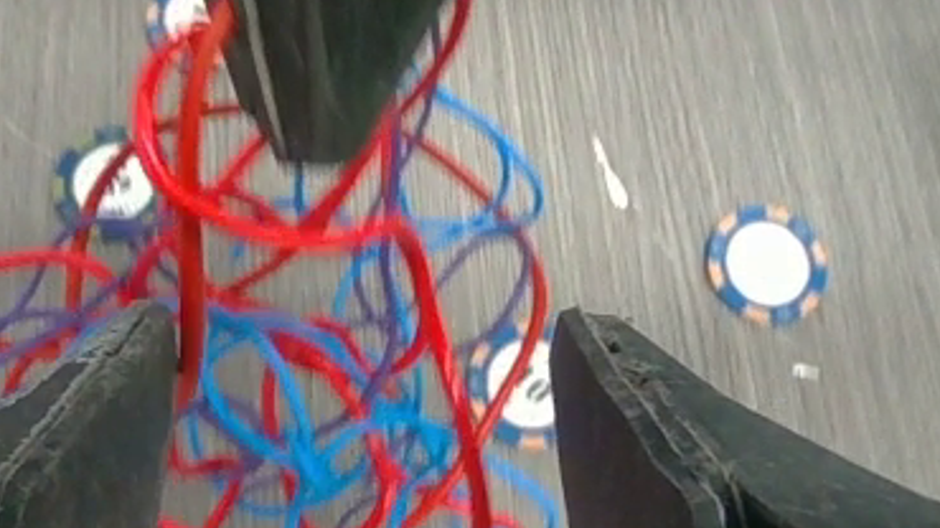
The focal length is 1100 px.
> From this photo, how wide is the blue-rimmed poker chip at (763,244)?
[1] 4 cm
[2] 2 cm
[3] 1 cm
1
